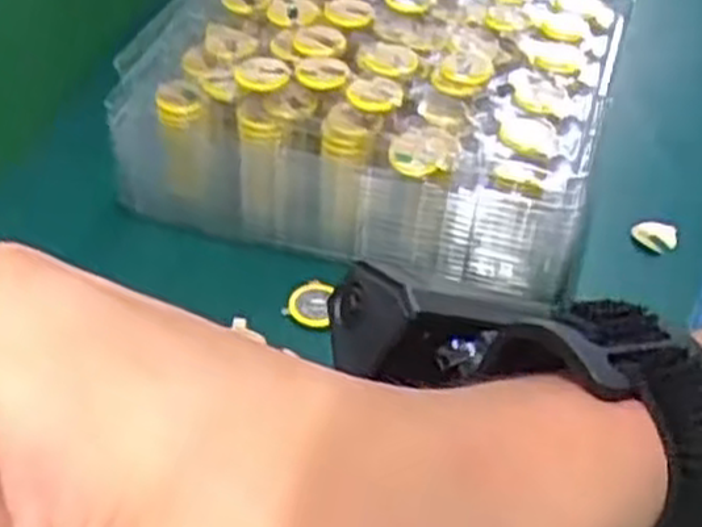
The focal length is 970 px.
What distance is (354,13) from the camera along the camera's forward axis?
14.48 inches

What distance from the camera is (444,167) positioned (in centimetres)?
32.4

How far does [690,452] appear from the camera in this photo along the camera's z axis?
182 millimetres

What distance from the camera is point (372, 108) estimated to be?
0.329m

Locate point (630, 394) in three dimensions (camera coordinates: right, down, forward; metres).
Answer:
(0.054, 0.025, 0.186)

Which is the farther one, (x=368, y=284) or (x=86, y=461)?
(x=368, y=284)

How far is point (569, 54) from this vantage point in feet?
1.180

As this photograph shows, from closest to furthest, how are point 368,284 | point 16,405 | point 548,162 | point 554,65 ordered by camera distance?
point 16,405
point 368,284
point 548,162
point 554,65

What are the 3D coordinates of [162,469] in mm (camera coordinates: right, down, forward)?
(-26, 29, 137)

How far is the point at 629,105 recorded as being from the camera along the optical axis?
1.497 feet

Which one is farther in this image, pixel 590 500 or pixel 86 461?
pixel 590 500

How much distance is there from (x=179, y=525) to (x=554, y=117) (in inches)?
9.27

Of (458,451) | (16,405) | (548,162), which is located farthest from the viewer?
(548,162)

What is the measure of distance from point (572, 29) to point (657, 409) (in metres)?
0.222

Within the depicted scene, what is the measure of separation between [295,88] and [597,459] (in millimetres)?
202

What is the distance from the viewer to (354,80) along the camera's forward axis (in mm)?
335

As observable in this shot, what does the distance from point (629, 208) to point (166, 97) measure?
0.188 metres

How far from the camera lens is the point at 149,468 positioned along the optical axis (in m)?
0.136

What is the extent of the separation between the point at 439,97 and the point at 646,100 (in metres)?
0.161

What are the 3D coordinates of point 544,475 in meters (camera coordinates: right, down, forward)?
(0.033, 0.036, 0.167)

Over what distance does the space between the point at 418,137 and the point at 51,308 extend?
20.8cm

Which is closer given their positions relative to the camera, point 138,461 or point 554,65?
point 138,461

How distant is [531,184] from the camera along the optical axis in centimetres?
31.7
